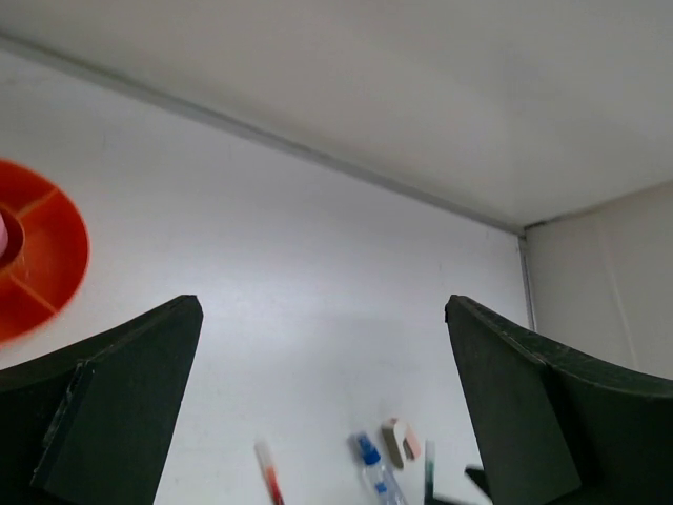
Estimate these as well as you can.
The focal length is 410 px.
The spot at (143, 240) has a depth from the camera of 457 millimeters.
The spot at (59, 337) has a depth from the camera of 390 millimeters.
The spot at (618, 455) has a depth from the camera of 60 millimeters.
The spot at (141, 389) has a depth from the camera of 105 millimeters.
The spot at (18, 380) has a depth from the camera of 74 millimeters.
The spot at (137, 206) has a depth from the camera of 462 millimeters.
